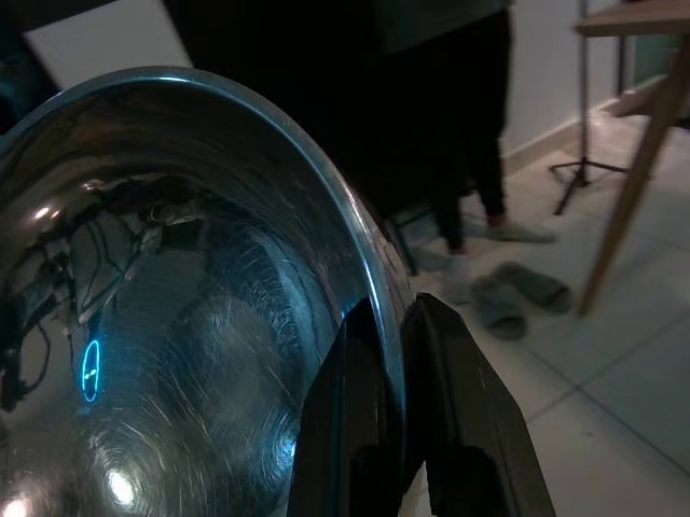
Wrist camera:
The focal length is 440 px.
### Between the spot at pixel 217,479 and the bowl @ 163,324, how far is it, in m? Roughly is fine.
0.05

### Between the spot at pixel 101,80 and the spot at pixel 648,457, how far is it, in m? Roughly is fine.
1.01

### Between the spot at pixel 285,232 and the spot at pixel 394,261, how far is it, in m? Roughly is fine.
0.04

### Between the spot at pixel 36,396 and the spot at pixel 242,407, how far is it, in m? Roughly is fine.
0.08

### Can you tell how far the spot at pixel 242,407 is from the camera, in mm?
121

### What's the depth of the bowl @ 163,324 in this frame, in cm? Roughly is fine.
14

